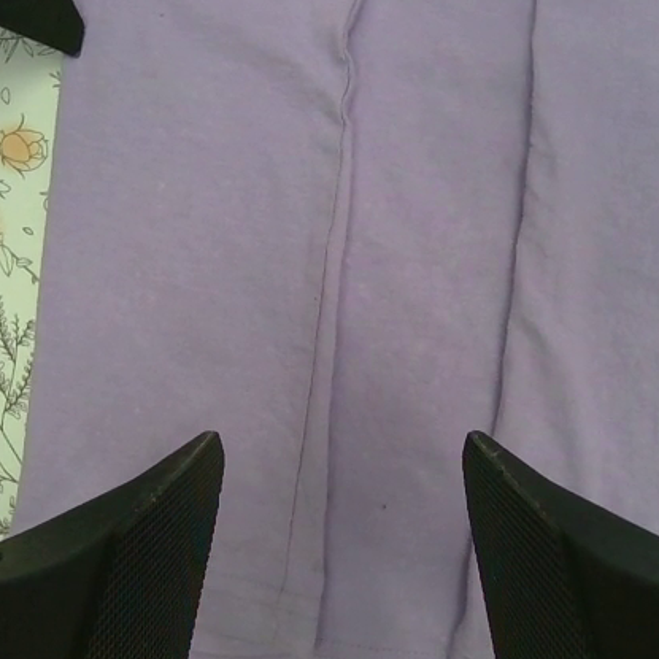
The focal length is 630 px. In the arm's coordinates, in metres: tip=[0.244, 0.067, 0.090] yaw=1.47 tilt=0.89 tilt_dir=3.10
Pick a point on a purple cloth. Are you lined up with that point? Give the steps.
Purple cloth: pixel (372, 219)
Where the gripper would land if it went straight down: (359, 421)
Offset right in the picture ~ 0.004 m
Offset up in the picture ~ 0.074 m
Picture right, in the arm's axes = (cos(yaw), sin(yaw)) = (cos(1.47), sin(1.47)) = (0.101, 0.995)
Picture up, in the arm's axes = (-sin(yaw), cos(yaw)) = (-0.995, 0.101)
Move = offset right * picture right + offset up * picture up = 0.004 * (0.101, 0.995) + 0.074 * (-0.995, 0.101) = (-0.073, 0.011) m
New position = tip + move = (0.244, 0.067) + (-0.073, 0.011) = (0.171, 0.078) m
Distance to move = sqrt((-0.073)**2 + 0.011**2) = 0.074 m
Lined up (within 0.02 m)? 0.074 >= 0.02, so no
